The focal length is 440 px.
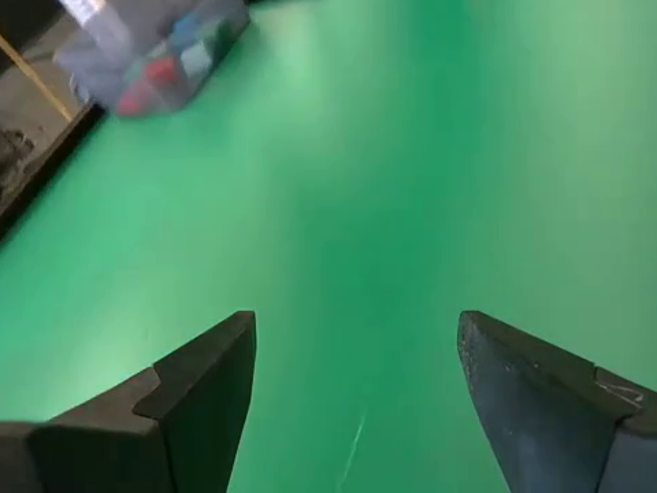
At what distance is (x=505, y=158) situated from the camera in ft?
0.84

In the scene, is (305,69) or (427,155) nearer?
(427,155)

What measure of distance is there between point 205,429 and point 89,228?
0.37 metres

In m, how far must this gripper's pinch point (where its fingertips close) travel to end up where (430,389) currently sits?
0.10

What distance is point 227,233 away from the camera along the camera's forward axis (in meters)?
0.31

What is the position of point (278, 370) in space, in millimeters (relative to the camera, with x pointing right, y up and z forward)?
(-26, -64, 228)

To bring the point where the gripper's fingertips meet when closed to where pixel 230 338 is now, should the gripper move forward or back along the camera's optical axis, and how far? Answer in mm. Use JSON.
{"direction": "back", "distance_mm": 23}

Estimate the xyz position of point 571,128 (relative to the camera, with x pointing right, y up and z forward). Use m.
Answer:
(0.136, 0.067, 0.251)

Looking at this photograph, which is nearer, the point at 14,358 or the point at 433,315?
the point at 433,315

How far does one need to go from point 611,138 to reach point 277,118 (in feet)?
0.80

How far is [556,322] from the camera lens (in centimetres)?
19.1

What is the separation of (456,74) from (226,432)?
11.97 inches

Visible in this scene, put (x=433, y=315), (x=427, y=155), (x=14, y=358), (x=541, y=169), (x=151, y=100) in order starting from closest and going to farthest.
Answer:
(x=433, y=315)
(x=541, y=169)
(x=427, y=155)
(x=14, y=358)
(x=151, y=100)

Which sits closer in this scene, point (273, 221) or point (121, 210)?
point (273, 221)

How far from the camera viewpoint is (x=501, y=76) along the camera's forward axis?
300mm

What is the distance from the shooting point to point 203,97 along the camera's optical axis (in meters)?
0.46

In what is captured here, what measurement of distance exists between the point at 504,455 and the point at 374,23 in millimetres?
407

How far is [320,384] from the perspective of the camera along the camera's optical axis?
8.43 inches

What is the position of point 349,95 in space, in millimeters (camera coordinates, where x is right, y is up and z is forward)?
(17, 121, 355)

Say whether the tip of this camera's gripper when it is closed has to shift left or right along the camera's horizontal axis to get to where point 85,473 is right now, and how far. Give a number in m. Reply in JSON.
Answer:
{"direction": "left", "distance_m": 0.031}

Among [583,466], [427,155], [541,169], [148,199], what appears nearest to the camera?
[583,466]

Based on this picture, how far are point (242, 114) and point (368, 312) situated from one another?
9.96 inches

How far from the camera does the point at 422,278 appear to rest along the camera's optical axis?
9.01 inches

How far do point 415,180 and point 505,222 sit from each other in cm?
6.4

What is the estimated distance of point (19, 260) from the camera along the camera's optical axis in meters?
0.40

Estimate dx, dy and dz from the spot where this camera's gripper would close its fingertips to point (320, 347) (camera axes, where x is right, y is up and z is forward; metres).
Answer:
(-0.012, -0.032, 0.117)

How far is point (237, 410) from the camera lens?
89 mm
